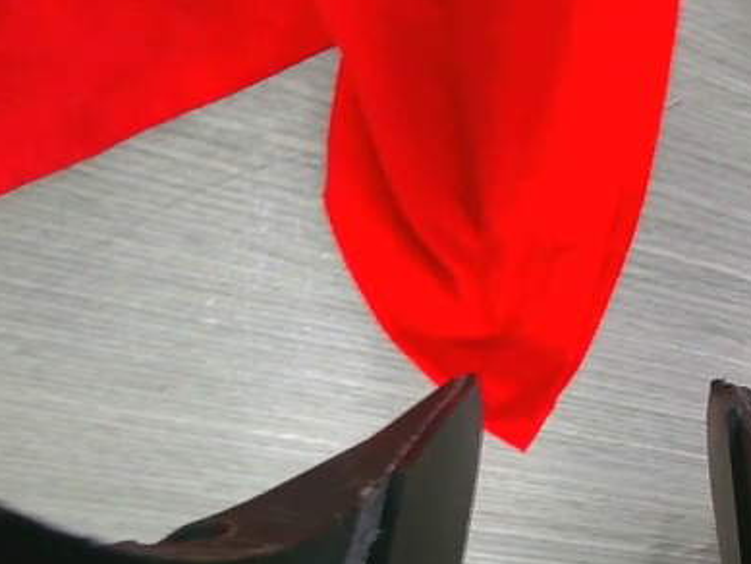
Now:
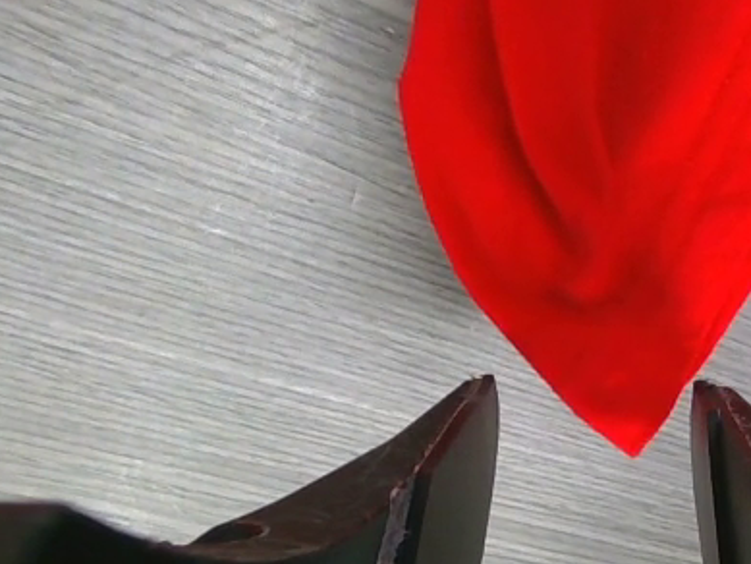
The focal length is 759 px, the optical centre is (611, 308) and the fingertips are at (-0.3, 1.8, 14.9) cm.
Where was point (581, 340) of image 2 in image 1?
[480, 369]
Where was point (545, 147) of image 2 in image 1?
[431, 224]
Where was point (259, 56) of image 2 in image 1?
[229, 194]
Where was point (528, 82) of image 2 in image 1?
[411, 182]
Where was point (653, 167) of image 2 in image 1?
[510, 226]
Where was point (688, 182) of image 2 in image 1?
[539, 234]
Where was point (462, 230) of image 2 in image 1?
[382, 295]
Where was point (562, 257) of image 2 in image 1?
[456, 305]
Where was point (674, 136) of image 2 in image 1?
[521, 202]
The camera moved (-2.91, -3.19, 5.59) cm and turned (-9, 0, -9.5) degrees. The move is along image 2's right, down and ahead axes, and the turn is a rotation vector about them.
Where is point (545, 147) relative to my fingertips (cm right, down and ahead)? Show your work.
Same point in image 1: (431, 224)
Lens distortion: small
Without the rotation = (431, 224) rotated by (9, 0, 9.5) degrees = (452, 71)
Shift in x = 452 - 545 = -93 px
Pixels from centre = 452 - 611 = -159 px
Depth = (focal length * move right - pixels from centre * move ahead) / shift = (759 * (-2.91) - (-159) * 5.59) / (-93) = (-2208.69 - (-888.81)) / (-93) = -1319.88 / (-93) = 14.2 cm
Right of the camera = (x - centre x) * depth / focal length = (545 - 611) * 14.2 / 759 = -1.2 cm
Down from the camera = (y - centre y) * depth / focal length = (147 - 308) * 14.2 / 759 = -3.0 cm
Offset = (right, down, depth) - fingertips = (-1.2, -3.0, 14.2) - (-0.3, 1.8, 14.9) = (-0.9, -4.8, -0.7) cm
Between the fingers? no
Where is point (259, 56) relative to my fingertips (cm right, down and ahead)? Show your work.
Same point in image 1: (229, 194)
Lens distortion: small
Without the rotation = (229, 194) rotated by (9, 0, 9.5) degrees = (247, 3)
Shift in y = 3 - 56 = -53 px
Pixels from centre = 3 - 308 = -305 px
Depth = (focal length * move down - pixels from centre * move ahead) / shift = (759 * (-3.19) - (-305) * 5.59) / (-53) = (-2421.21 - (-1704.95)) / (-53) = -716.26 / (-53) = 13.5 cm
Right of the camera = (x - centre x) * depth / focal length = (259 - 611) * 13.5 / 759 = -6.3 cm
Down from the camera = (y - centre y) * depth / focal length = (56 - 308) * 13.5 / 759 = -4.5 cm
Offset = (right, down, depth) - fingertips = (-6.3, -4.5, 13.5) - (-0.3, 1.8, 14.9) = (-6.0, -6.3, -1.4) cm
Between the fingers? no
